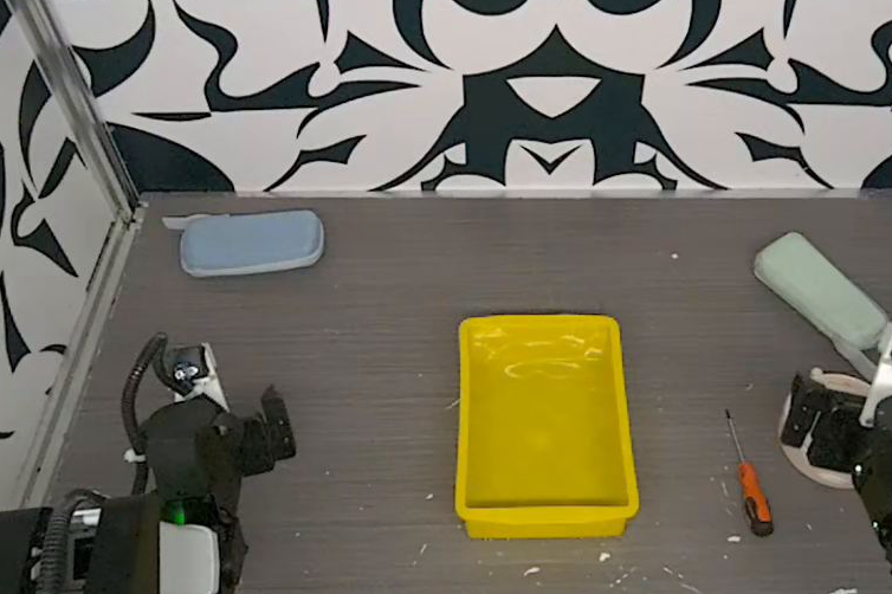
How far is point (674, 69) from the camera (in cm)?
113.2
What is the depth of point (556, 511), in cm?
86.7
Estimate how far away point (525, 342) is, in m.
1.061
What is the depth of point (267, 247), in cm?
115.0
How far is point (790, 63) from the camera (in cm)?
112.8
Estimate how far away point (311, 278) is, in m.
1.145
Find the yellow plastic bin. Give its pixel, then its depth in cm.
(544, 445), 100.4 cm
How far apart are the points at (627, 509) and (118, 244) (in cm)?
81.2
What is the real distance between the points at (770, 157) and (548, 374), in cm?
46.3
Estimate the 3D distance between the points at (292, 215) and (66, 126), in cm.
30.5
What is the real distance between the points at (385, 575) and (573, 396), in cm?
29.1
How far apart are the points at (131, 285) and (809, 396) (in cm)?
87.6
